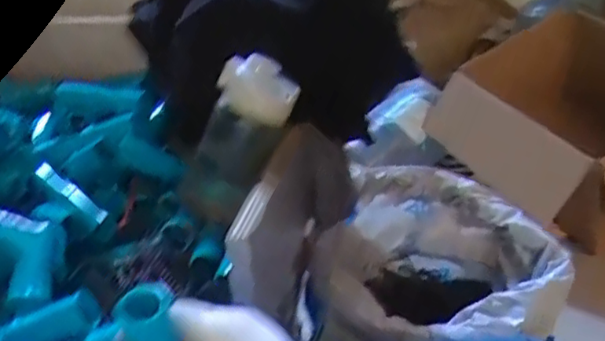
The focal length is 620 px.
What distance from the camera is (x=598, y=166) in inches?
59.44

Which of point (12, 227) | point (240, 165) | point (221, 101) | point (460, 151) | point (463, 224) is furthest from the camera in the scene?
point (460, 151)

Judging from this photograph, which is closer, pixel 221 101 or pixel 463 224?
pixel 221 101

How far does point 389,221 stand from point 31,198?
612 mm

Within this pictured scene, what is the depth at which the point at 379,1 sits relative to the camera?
26.59 inches

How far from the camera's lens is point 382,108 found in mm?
2227

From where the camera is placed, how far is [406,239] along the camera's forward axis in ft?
3.58

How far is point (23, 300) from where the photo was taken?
48.3 centimetres

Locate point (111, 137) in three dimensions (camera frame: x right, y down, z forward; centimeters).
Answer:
(-19.8, -3.4, 64.4)

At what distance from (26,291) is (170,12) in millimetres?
344

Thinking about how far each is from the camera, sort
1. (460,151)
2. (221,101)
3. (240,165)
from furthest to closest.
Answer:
(460,151) > (240,165) > (221,101)

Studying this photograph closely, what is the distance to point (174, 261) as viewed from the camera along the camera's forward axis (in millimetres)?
585

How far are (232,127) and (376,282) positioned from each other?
1.796 ft

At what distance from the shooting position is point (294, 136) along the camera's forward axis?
2.052ft

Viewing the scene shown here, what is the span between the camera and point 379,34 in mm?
692

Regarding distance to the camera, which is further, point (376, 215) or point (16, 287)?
point (376, 215)

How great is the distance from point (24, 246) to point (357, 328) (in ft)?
1.22

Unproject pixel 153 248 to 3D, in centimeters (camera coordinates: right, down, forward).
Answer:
(-14.1, 7.4, 58.8)

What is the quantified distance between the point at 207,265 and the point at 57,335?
14.4 centimetres

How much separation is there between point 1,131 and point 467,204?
2.224ft

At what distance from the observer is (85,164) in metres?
0.66

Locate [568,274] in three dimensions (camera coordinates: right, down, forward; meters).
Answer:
(0.342, 0.134, 0.796)

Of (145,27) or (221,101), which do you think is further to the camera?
(145,27)
